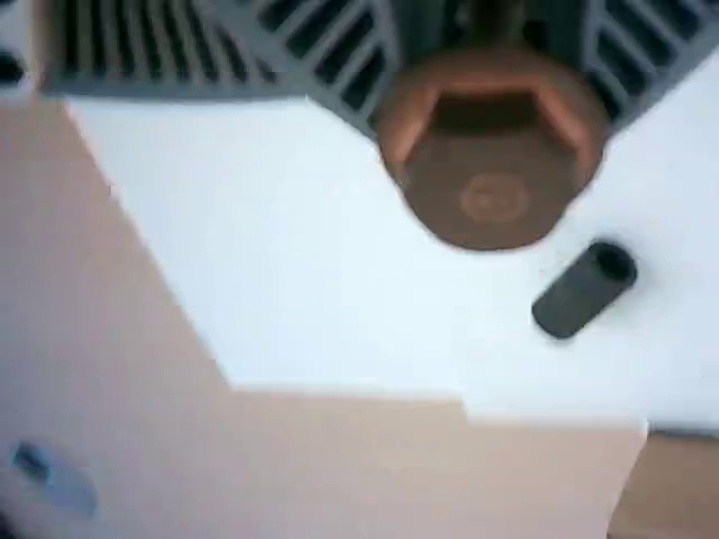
For this image, determine the depth of the spot at pixel (15, 475). [cm]
21.0 centimeters.
Find the depth of the spot at pixel (66, 347). [cm]
25.4 centimeters.
What distance is there between the spot at pixel (15, 475) and the spot at pixel (80, 380) in cm?
5.0 centimeters.
